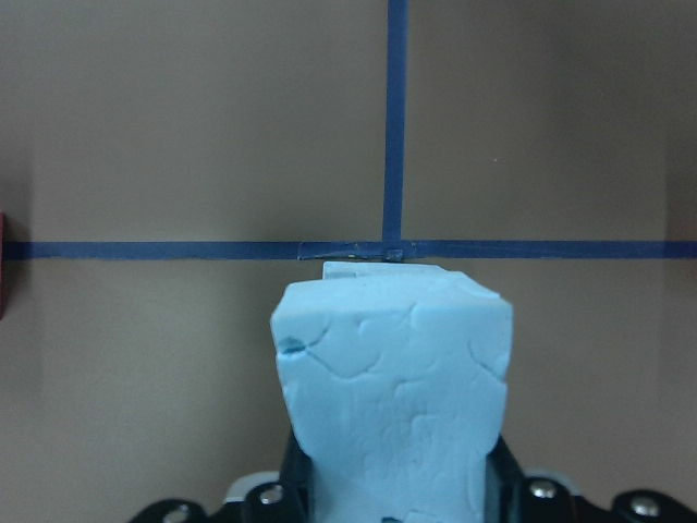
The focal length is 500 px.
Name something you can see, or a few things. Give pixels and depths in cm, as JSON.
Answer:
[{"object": "held block", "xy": [396, 392], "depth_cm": 13.5}]

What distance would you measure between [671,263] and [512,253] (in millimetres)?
85

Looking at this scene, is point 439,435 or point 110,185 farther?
point 110,185

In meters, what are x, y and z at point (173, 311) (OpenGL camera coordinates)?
(-0.094, -0.026, -0.264)

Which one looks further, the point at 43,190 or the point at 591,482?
the point at 591,482

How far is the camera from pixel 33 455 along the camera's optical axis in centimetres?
27.0

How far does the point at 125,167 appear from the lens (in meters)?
0.26

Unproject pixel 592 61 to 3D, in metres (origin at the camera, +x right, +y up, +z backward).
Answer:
(0.122, 0.102, -0.256)

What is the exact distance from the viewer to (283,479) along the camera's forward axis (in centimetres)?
11.8

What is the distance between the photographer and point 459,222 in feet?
0.86

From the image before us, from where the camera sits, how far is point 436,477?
13.7 cm

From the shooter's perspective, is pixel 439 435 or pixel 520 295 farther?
pixel 520 295

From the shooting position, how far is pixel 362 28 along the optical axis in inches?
9.98

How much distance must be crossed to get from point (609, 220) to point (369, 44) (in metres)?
0.15

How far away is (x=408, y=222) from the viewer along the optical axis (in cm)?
26.3

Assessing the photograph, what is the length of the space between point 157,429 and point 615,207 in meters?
0.27

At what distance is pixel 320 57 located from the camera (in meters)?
0.26

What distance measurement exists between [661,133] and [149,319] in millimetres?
284
